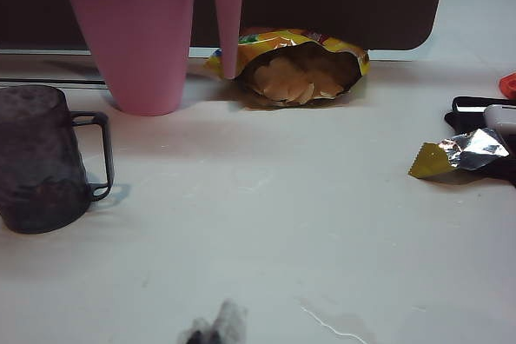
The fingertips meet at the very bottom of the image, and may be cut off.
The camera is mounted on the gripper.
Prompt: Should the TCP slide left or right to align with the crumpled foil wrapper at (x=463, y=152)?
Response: right

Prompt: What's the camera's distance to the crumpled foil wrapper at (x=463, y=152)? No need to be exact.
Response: approx. 37 cm

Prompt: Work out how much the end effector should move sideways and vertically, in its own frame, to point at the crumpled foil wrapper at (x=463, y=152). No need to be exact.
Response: right 21 cm and down 8 cm

